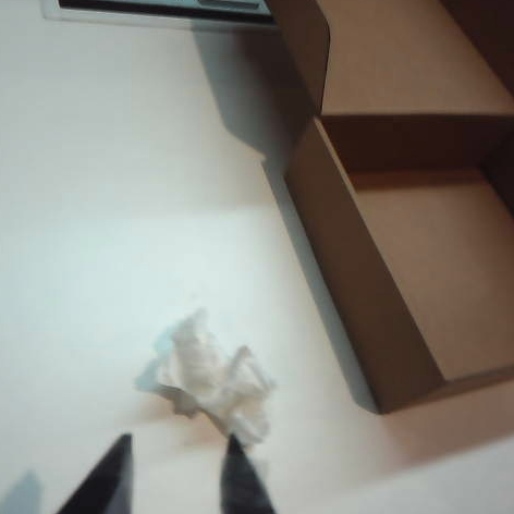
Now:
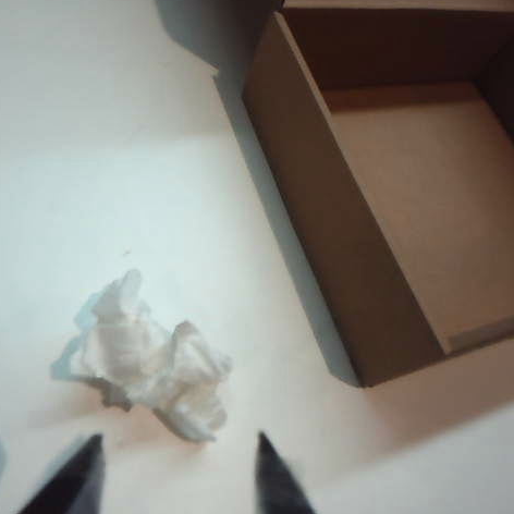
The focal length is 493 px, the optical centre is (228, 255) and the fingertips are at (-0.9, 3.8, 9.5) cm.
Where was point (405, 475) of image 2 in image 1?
[413, 488]
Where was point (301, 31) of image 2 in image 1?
[334, 133]
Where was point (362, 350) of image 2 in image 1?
[380, 382]
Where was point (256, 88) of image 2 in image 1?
[296, 172]
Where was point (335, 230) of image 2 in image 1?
[360, 284]
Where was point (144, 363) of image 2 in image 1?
[211, 377]
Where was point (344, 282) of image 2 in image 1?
[366, 326]
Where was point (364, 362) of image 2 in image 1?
[382, 393]
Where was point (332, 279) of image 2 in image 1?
[356, 323]
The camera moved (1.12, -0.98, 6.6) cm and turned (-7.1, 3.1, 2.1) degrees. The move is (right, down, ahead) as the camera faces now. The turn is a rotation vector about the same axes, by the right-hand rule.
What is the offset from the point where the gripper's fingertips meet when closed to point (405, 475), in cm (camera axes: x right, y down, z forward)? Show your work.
In image 1: (413, 488)
Lens distortion: small
With the camera's turn undone = (413, 488) rotated by (7.1, -3.1, -2.1) degrees = (382, 408)
Disparity in y = 408 - 475 = -67 px
Pixels from centre = 408 - 255 = 153 px
Depth = (focal length * move down - pixels from centre * move ahead) / disparity = (493 * (-0.98) - 153 * 6.6) / (-67) = (-483.14 - 1009.8) / (-67) = -1492.94 / (-67) = 22.3 cm
Right of the camera = (x - centre x) * depth / focal length = (405 - 228) * 22.3 / 493 = 8.0 cm
Down from the camera = (y - centre y) * depth / focal length = (475 - 255) * 22.3 / 493 = 10.0 cm
From the fingertips = (right, down, depth) - fingertips = (8.0, 10.0, 22.3) - (-0.9, 3.8, 9.5) = (8.9, 6.2, 12.8) cm
If I closed now, would that point be between the fingertips? no
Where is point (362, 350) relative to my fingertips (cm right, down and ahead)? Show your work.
In image 1: (380, 382)
Lens distortion: small
With the camera's turn undone = (380, 382) rotated by (7.1, -3.1, -2.1) degrees = (351, 312)
Disparity in y = 312 - 350 = -38 px
Pixels from centre = 312 - 255 = 57 px
Depth = (focal length * move down - pixels from centre * move ahead) / disparity = (493 * (-0.98) - 57 * 6.6) / (-38) = (-483.14 - 376.2) / (-38) = -859.34 / (-38) = 22.6 cm
Right of the camera = (x - centre x) * depth / focal length = (362 - 228) * 22.6 / 493 = 6.1 cm
Down from the camera = (y - centre y) * depth / focal length = (350 - 255) * 22.6 / 493 = 4.4 cm
From the fingertips = (right, down, depth) - fingertips = (6.1, 4.4, 22.6) - (-0.9, 3.8, 9.5) = (7.0, 0.6, 13.1) cm
If I closed now, would that point be between the fingertips? no
